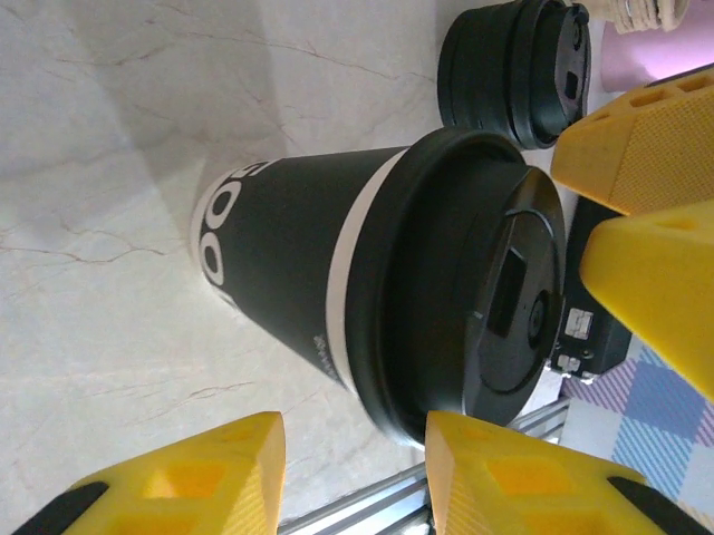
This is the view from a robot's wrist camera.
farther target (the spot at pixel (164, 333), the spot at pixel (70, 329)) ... the spot at pixel (164, 333)
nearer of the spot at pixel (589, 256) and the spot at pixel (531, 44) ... the spot at pixel (589, 256)
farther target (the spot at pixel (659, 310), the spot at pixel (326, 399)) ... the spot at pixel (326, 399)
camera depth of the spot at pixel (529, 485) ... 7.1 centimetres
